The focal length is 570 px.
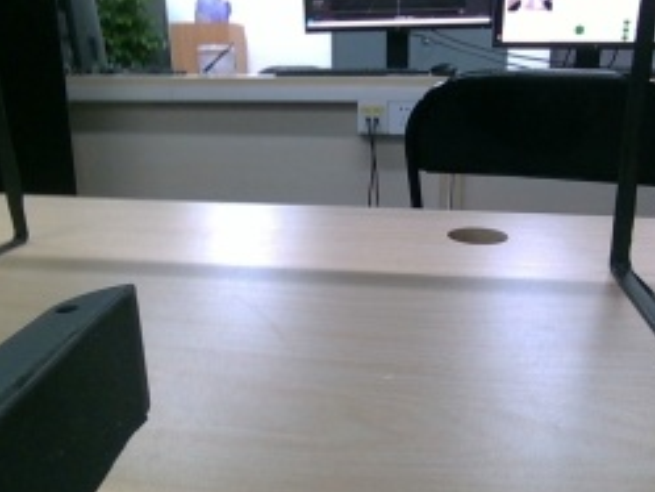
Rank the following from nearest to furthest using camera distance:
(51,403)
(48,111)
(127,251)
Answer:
1. (51,403)
2. (127,251)
3. (48,111)

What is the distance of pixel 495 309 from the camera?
33.0 centimetres

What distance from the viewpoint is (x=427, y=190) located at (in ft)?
5.22

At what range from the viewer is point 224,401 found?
24.7 cm

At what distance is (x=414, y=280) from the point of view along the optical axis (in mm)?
377

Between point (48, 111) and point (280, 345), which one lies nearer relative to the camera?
point (280, 345)

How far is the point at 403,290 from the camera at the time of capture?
0.36m

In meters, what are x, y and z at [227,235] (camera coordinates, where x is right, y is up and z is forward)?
(-0.084, 0.009, 0.493)

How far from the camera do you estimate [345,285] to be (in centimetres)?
37.4

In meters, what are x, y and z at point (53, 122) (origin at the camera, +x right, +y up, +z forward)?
(-0.651, 0.295, 1.416)

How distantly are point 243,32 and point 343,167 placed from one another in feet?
11.02

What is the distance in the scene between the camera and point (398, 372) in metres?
0.26

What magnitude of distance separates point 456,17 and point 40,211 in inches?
59.98

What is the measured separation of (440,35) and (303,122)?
0.63 metres

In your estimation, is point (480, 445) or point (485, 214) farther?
point (485, 214)

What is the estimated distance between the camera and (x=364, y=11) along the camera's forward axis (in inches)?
71.43

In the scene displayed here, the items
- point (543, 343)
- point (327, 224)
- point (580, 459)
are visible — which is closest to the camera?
point (580, 459)

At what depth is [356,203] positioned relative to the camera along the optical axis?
163.9cm

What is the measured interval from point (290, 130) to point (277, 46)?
3.25 meters

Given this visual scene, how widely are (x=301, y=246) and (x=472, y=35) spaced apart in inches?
64.24

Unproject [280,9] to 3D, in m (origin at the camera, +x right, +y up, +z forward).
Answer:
(-0.358, 1.837, 4.527)

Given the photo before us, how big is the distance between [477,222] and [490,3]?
1466 mm

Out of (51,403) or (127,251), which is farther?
(127,251)
